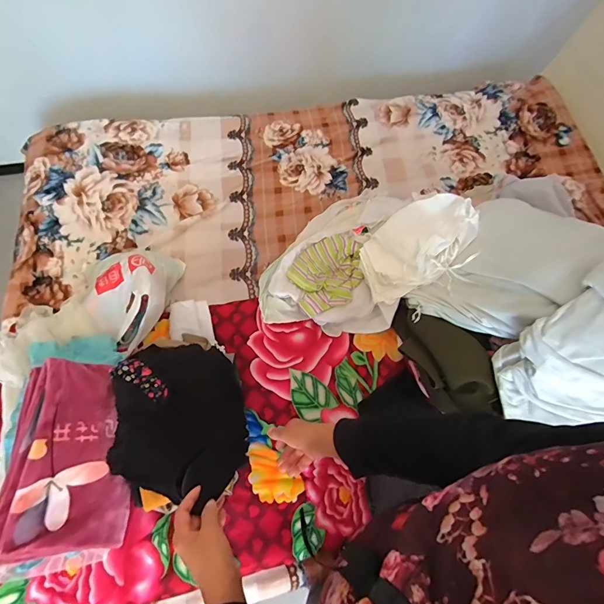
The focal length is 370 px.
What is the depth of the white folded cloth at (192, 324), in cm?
95.3
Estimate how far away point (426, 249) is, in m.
0.947
